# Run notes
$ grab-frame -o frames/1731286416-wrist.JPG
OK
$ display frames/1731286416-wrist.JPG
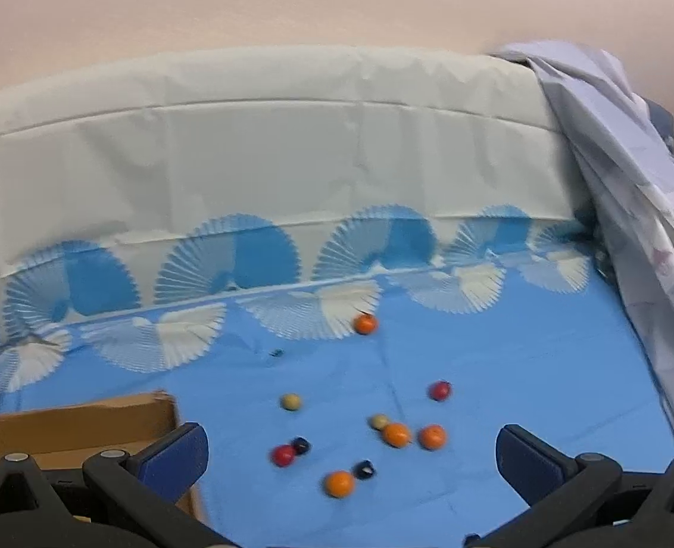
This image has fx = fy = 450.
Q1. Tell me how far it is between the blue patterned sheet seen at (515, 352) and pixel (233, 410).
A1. 0.526 m.

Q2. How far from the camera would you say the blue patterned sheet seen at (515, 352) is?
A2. 0.788 m.

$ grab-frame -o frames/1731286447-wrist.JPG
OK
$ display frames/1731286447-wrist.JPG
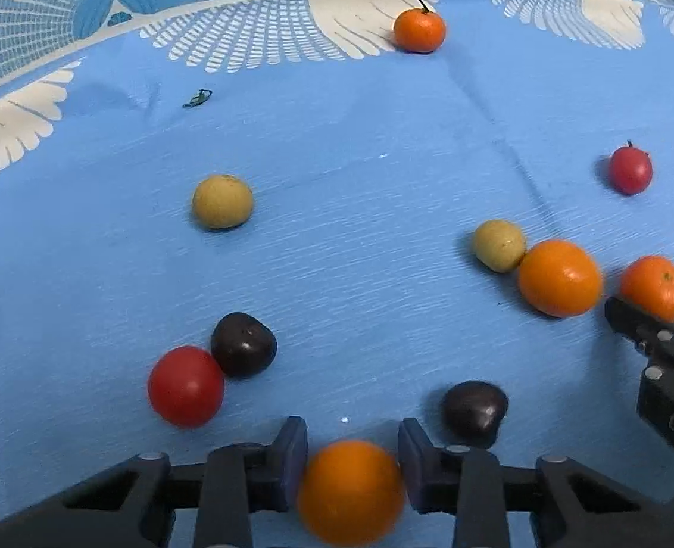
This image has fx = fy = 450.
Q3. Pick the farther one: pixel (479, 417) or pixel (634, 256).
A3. Pixel (634, 256).

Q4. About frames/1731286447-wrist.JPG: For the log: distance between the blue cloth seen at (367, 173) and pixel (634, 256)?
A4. 0.157 m.

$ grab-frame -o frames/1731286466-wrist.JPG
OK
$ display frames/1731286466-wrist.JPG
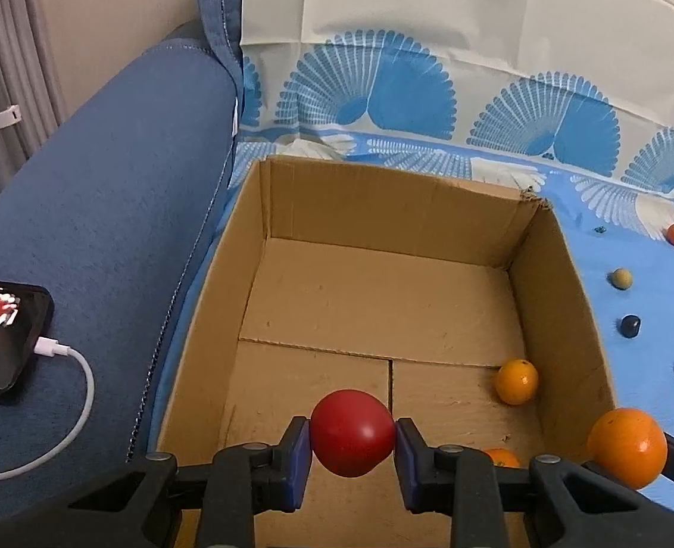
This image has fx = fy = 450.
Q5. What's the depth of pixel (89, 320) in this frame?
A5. 0.259 m.

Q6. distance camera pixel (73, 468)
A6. 0.211 m.

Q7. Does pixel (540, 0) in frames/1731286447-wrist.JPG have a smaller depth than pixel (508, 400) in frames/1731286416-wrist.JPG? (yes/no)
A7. Yes.

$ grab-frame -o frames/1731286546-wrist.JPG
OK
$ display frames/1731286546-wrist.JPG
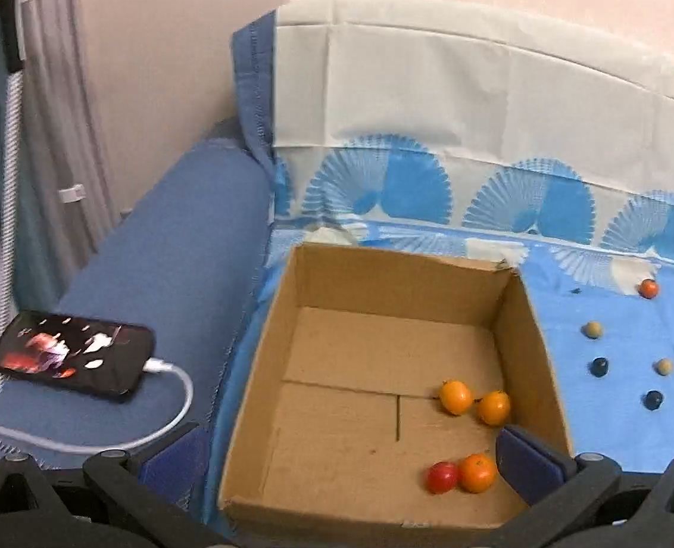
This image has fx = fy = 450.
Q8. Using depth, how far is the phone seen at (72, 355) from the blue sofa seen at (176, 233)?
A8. 0.227 m.

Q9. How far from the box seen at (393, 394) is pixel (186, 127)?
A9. 0.777 m.

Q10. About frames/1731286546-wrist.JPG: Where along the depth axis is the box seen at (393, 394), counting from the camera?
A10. 0.486 m.

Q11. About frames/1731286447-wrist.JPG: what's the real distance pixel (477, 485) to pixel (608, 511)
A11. 0.030 m.

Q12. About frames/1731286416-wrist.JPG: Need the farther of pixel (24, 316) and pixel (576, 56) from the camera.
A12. Pixel (576, 56).

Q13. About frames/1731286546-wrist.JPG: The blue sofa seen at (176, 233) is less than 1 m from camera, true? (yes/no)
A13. Yes.

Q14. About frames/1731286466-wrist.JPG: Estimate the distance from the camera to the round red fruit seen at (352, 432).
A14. 0.127 m.

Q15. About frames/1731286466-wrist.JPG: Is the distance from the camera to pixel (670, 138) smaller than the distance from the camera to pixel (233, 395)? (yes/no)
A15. No.

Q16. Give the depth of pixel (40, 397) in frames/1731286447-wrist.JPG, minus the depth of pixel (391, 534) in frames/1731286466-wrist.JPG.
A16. -0.103 m.

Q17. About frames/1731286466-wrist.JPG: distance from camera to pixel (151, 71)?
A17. 0.495 m.

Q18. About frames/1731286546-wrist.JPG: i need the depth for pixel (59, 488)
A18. 0.076 m.

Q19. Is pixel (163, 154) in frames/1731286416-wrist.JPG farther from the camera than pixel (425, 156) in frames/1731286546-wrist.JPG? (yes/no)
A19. No.

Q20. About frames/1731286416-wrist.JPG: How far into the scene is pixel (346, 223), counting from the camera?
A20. 0.820 m.

